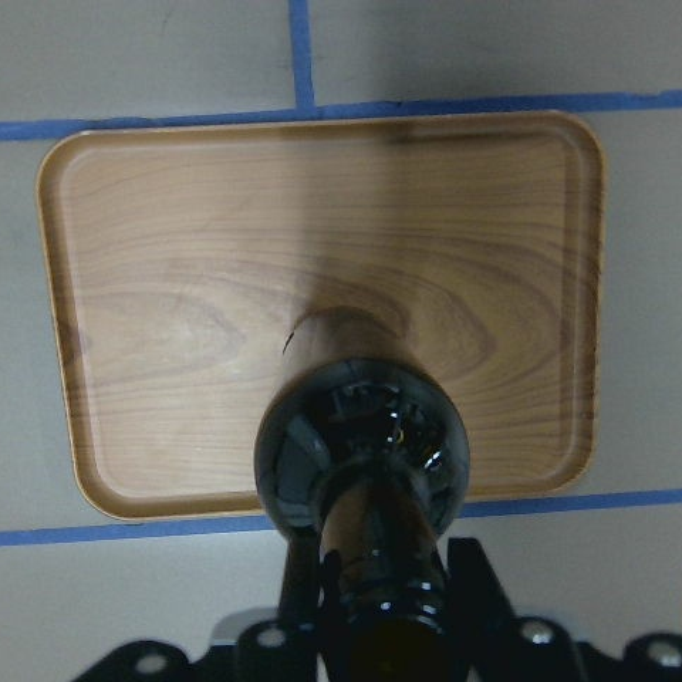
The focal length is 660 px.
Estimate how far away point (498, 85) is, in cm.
35.7
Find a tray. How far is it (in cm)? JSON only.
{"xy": [193, 240], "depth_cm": 36.6}
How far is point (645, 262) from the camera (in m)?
0.381
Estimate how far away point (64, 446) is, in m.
0.389
